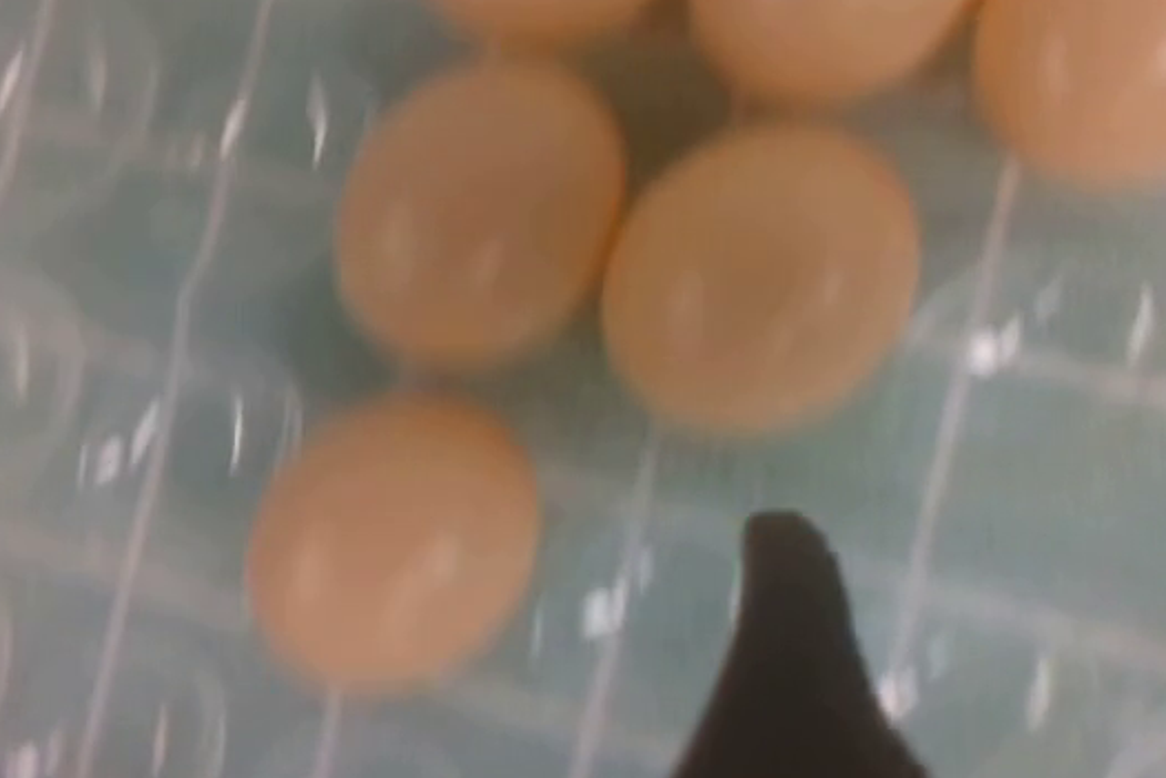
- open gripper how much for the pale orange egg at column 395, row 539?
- A grasp on the pale orange egg at column 395, row 539 requires a jaw opening of about 0.048 m.
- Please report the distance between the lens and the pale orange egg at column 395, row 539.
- The pale orange egg at column 395, row 539 appears at a camera distance of 0.210 m.
